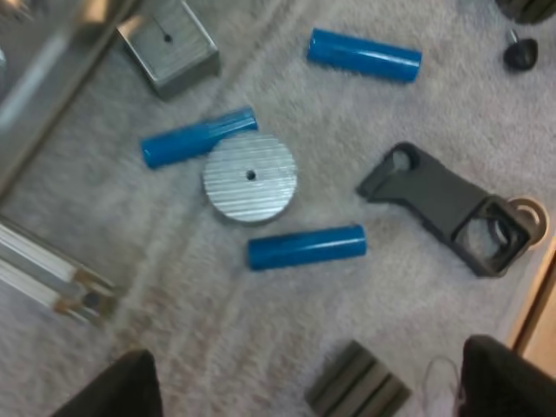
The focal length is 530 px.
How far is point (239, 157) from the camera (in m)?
0.280
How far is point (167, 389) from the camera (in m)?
0.291
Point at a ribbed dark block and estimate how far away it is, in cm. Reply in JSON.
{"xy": [356, 392], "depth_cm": 26.1}
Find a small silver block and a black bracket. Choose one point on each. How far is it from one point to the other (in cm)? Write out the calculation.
Small silver block: pixel (169, 44), depth ≈ 28.6 cm
Black bracket: pixel (452, 209), depth ≈ 29.5 cm
Offset in the image plane ≈ 17.8 cm
Depth offset = 29.5 − 28.6 = 0.9 cm
Total distance = √(offset in the image plane² + depth offset²) = √(17.8² + 0.9²) = 17.8 cm
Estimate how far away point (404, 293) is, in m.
0.303
